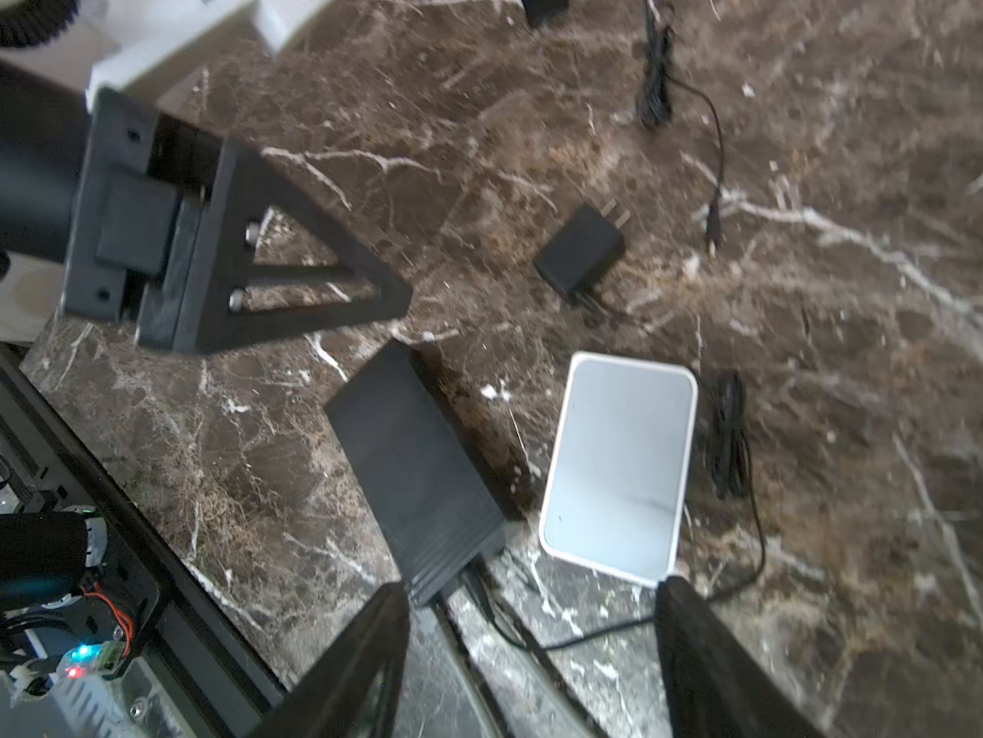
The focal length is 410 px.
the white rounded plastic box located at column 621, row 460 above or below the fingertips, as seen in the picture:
Above.
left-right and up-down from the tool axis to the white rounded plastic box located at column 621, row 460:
Right: 0.048 m and down: 0.053 m.
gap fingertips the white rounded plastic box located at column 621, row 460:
0.133 m.
